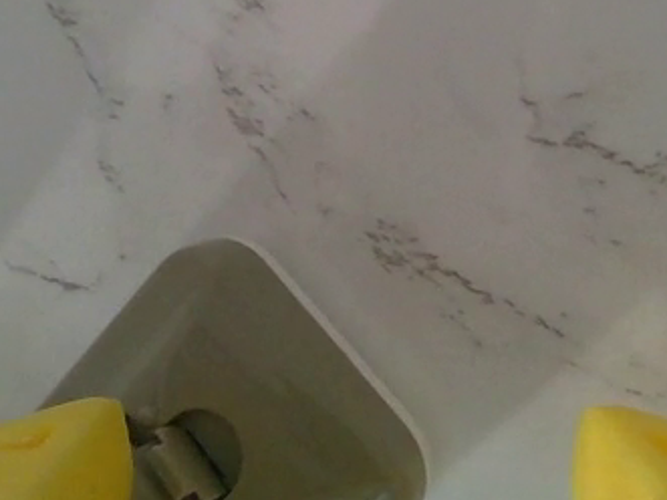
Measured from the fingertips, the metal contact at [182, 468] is 0.023 m away.
